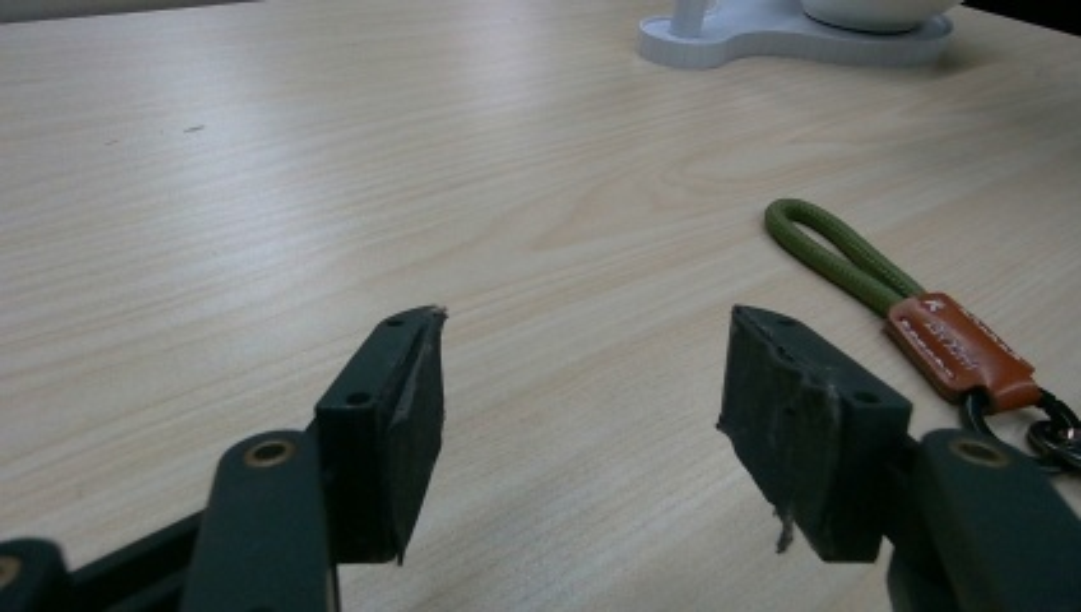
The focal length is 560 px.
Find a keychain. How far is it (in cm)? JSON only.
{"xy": [967, 363], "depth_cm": 15.4}
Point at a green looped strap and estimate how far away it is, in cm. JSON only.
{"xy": [865, 274], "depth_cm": 18.7}
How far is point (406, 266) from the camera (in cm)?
18.8
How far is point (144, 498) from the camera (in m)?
0.124
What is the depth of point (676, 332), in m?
0.172
